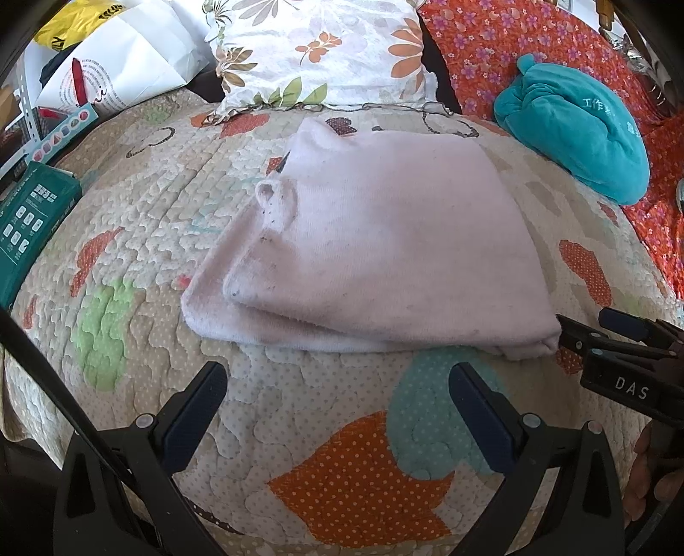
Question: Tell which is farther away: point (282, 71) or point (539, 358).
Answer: point (282, 71)

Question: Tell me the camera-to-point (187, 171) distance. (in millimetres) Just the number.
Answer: 273

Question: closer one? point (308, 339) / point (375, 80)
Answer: point (308, 339)

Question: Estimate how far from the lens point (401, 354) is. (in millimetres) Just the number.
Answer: 144

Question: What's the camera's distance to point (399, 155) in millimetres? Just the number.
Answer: 182

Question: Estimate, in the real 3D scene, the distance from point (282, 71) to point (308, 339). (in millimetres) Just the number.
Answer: 458

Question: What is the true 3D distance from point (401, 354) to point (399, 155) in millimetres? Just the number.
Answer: 146

